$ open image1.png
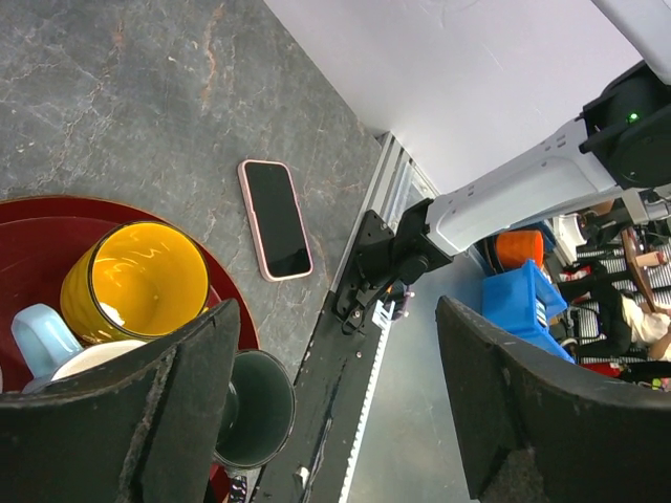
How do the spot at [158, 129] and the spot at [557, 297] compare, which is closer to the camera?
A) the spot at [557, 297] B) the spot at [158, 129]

B)

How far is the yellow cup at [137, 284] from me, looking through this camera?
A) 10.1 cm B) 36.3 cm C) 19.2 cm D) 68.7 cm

B)

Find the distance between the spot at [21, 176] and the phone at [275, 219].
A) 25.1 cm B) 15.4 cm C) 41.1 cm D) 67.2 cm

A)

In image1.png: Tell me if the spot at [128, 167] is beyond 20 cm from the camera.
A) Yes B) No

A)

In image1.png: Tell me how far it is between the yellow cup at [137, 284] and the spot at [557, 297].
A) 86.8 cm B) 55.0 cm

A)

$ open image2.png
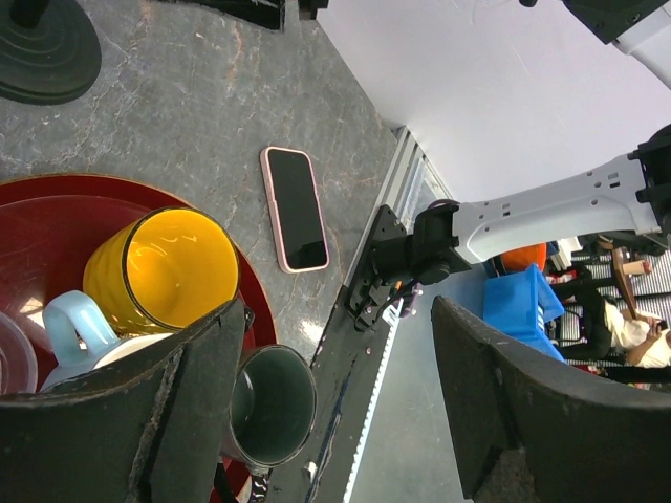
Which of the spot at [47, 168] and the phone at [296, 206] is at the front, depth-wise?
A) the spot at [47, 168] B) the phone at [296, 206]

A)

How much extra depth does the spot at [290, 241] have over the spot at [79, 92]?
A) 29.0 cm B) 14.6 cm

B)

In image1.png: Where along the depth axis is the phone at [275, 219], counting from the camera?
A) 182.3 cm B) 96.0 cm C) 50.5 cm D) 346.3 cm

C)

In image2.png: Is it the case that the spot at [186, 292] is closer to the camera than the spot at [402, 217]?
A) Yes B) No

A)

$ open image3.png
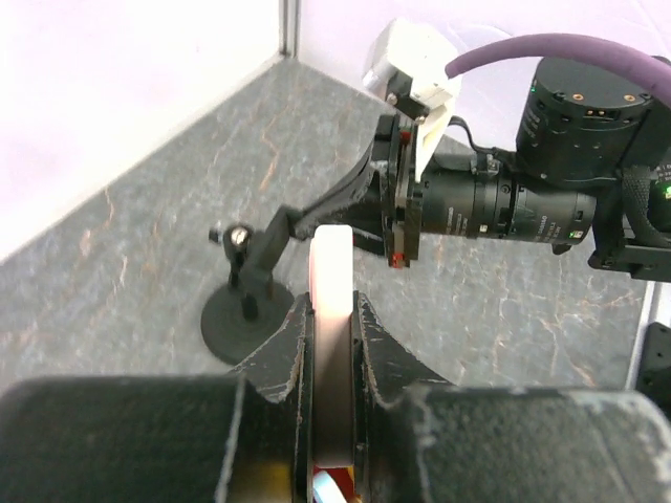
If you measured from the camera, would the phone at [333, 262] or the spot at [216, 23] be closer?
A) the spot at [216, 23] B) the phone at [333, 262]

B)

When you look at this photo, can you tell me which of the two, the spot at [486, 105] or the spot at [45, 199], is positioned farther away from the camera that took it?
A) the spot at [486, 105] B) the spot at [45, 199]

A)

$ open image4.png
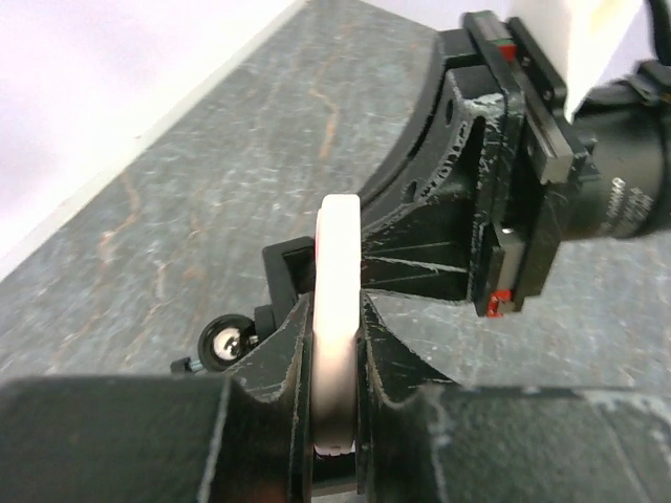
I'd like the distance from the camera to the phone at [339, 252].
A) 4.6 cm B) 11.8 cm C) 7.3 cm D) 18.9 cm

B)

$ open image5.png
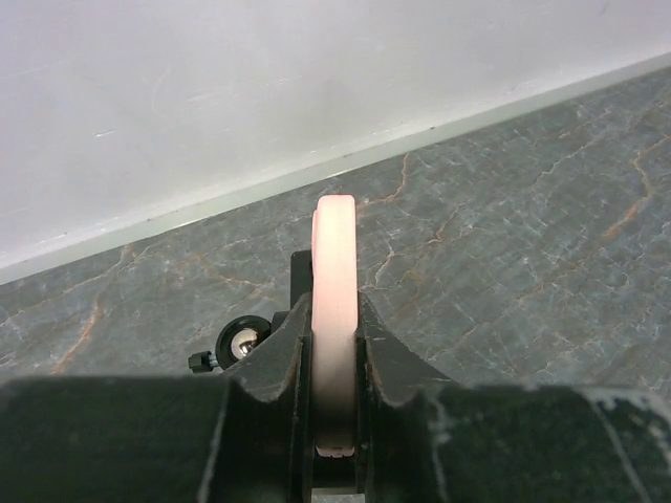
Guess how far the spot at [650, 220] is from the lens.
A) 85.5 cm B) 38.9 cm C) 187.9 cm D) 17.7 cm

B)

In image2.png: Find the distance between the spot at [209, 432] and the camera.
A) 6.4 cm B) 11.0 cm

B)

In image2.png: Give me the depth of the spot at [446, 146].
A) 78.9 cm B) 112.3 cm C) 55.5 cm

A)

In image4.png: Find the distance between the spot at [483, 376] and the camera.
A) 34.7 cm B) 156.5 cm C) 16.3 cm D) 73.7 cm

A)

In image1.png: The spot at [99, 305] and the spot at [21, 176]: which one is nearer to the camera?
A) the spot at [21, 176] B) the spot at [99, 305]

B)

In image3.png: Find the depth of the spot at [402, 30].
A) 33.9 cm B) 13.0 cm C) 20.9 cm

C)

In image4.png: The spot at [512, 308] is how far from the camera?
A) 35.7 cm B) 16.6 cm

B)

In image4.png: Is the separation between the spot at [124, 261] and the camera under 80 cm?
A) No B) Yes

B)

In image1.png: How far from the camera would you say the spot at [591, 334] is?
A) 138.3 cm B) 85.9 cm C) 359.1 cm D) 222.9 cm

C)

